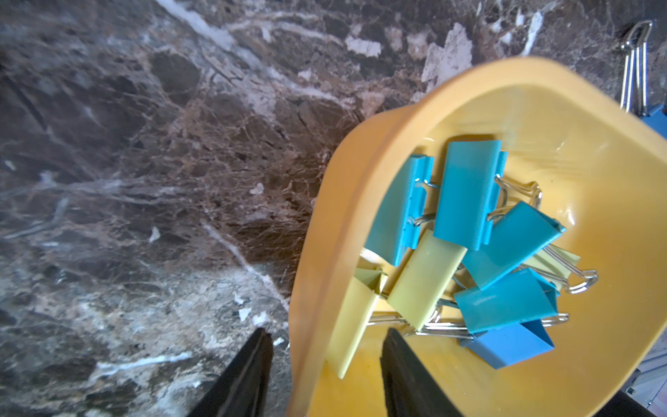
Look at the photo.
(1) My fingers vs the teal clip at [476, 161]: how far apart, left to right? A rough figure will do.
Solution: right 7 cm
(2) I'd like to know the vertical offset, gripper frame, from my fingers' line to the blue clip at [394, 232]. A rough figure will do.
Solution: up 3 cm
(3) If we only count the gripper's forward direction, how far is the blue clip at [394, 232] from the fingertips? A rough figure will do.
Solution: about 3 cm
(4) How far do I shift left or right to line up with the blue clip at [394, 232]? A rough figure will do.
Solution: right 3 cm
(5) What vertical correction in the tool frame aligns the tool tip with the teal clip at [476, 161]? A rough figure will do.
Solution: up 6 cm
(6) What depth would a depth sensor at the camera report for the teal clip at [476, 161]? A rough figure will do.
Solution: about 11 cm
